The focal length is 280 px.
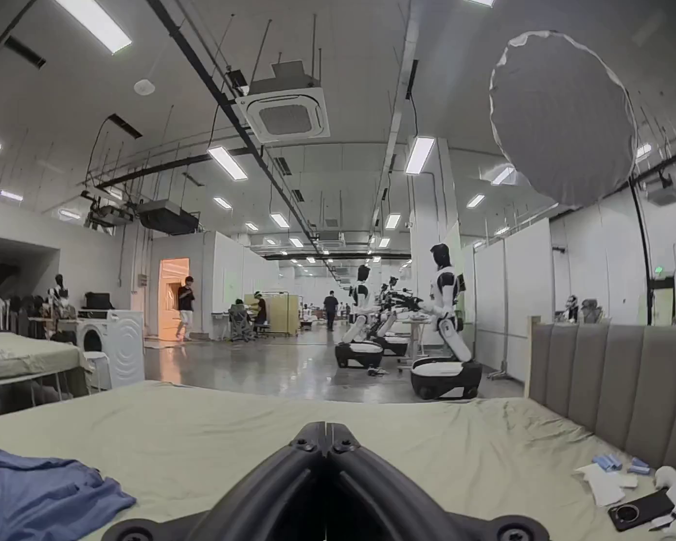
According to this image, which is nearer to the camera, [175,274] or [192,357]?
[192,357]

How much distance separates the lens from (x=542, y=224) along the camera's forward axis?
2353mm

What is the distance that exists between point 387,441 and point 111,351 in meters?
2.768

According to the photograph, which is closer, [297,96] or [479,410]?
[479,410]

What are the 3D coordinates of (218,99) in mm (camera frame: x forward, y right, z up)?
(3081, -1532, 2355)

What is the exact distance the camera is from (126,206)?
6151 millimetres

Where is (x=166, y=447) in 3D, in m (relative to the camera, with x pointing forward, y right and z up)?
(0.546, -0.469, -0.466)

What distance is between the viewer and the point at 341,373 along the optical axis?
3.725m

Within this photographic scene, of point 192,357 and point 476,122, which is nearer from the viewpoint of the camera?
point 192,357

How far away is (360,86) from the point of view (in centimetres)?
494.3

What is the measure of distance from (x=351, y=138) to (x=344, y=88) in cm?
183.9

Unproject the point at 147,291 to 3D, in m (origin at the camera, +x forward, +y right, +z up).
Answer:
(7.212, -5.854, -0.460)

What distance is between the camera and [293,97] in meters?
2.844

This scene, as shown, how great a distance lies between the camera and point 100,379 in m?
1.741

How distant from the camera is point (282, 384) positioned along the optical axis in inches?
122.50

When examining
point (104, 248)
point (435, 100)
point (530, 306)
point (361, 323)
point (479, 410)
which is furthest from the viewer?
point (104, 248)

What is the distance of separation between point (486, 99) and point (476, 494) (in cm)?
663.0

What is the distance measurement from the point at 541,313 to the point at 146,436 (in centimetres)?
322.6

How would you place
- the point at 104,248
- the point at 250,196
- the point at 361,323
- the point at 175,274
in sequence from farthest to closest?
the point at 250,196 > the point at 175,274 > the point at 104,248 > the point at 361,323

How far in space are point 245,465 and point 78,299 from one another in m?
7.741

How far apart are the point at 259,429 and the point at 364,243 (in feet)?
29.027

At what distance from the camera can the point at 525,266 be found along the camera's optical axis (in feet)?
8.943

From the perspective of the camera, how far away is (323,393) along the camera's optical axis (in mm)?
2751
